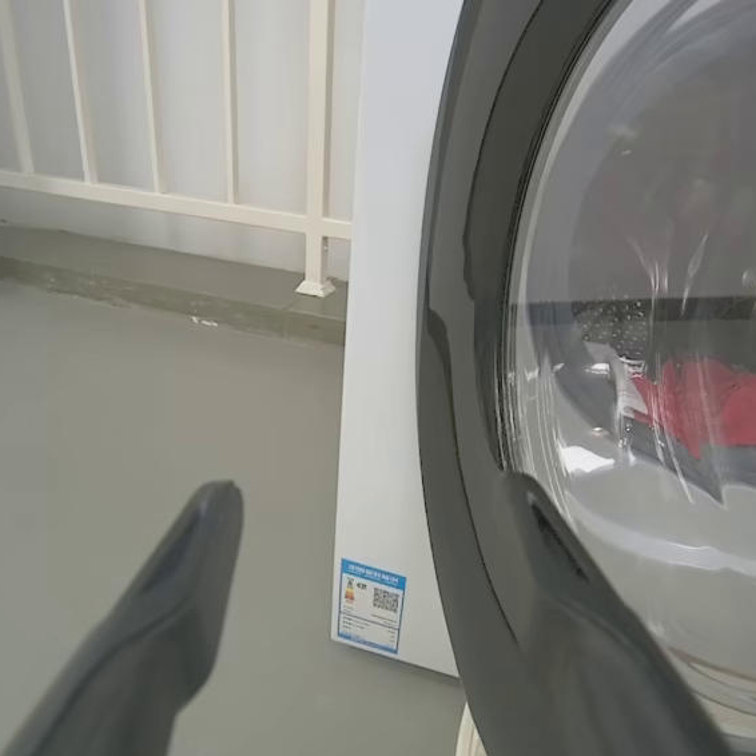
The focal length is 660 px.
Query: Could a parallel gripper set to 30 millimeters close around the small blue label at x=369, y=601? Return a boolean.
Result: False
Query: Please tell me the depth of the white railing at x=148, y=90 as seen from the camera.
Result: 1129 millimeters
